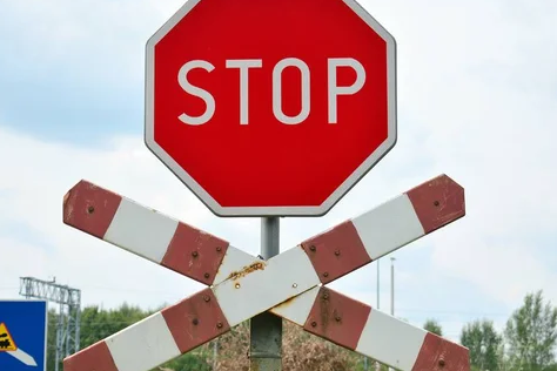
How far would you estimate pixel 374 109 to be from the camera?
3105 mm

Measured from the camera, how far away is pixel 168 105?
123 inches

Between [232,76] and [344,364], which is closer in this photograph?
[232,76]

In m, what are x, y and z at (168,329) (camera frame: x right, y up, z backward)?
(-0.30, -0.39, -2.93)

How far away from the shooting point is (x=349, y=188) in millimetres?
3089

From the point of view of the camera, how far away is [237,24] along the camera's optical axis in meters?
3.18

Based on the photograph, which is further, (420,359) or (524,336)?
(524,336)

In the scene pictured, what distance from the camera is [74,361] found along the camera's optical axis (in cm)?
292

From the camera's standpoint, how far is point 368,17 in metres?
3.16

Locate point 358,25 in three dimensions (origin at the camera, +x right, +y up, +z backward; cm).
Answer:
(24, 47, -316)

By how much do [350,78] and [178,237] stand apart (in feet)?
2.24

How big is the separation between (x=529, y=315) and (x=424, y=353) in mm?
68119

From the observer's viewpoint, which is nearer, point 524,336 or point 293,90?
point 293,90

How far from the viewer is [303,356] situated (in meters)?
10.5

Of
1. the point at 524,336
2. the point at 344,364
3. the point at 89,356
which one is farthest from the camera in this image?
the point at 524,336

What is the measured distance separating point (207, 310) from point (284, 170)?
461 mm

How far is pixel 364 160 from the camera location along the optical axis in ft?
10.2

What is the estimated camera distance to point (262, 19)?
318cm

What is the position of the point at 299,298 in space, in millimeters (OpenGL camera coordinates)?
(56, -309, -2947)

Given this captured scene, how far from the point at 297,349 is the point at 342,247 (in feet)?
25.6

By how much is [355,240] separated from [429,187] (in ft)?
0.85

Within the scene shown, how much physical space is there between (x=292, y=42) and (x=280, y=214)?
0.50 m

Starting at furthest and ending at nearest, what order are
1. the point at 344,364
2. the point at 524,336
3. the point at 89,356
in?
the point at 524,336 > the point at 344,364 > the point at 89,356
